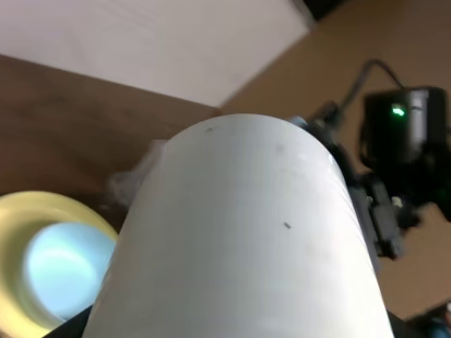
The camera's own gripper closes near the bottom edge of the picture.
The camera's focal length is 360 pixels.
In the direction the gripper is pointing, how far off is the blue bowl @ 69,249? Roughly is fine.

Roughly 27cm

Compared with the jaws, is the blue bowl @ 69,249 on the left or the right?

Left

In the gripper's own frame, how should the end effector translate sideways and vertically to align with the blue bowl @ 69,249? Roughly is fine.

20cm left; 16cm down

